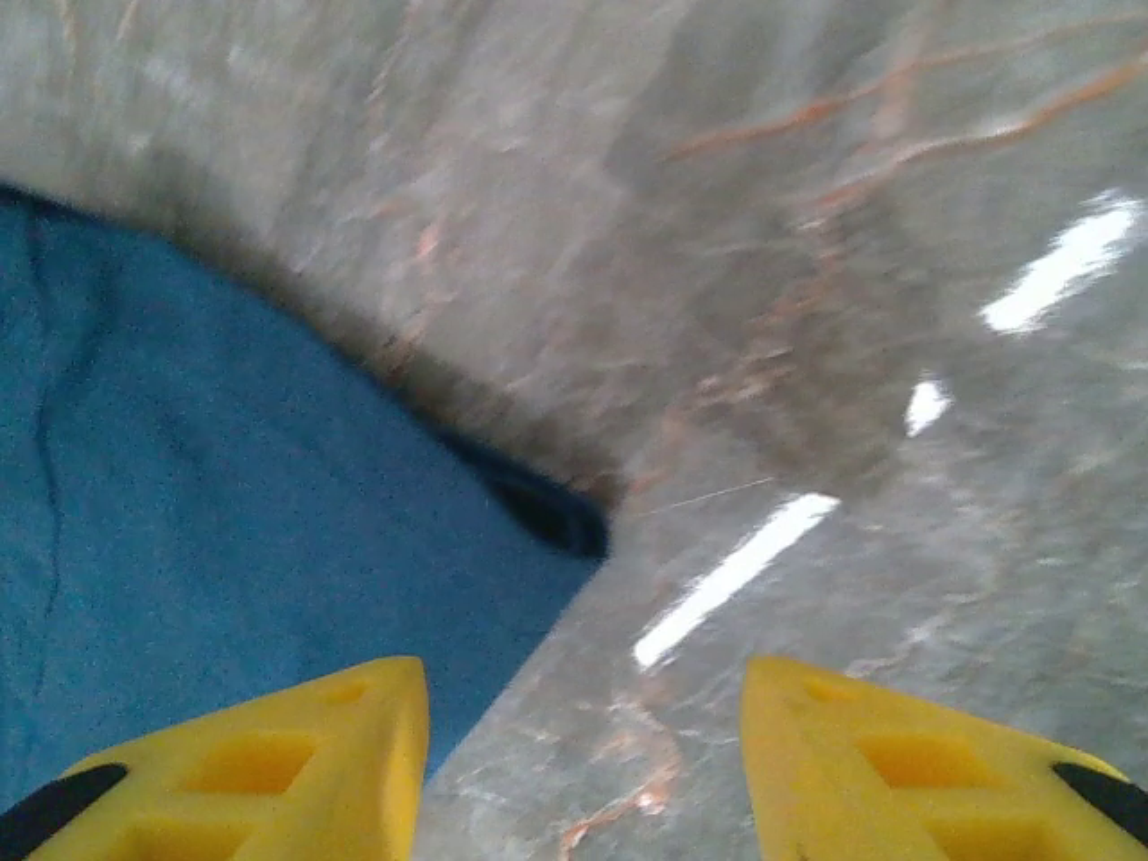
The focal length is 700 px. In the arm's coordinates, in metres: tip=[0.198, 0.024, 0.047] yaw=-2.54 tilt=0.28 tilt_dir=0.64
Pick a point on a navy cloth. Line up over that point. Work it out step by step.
Navy cloth: at (234, 524)
Spot straight below the gripper: (639, 539)
Gap right in the picture ~ -0.081 m
Gap up in the picture ~ -0.007 m (measured parallel to the ground, though from here the point appears above the landing spot)
Picture right, in the arm's axes = (cos(yaw), sin(yaw)) = (cos(-2.54), sin(-2.54)) = (-0.824, -0.566)
Picture up, in the arm's axes = (-sin(yaw), cos(yaw)) = (0.566, -0.824)
Move = gap right * picture right + gap up * picture up = -0.081 * (-0.824, -0.566) + (-0.007) * (0.566, -0.824) = (0.063, 0.052) m
Target = tip + move = (0.198, 0.024) + (0.063, 0.052) = (0.261, 0.076) m
Length of the move = sqrt(0.063**2 + 0.052**2) = 0.082 m
Lined up already (within 0.02 m)? 0.082 >= 0.02, so no
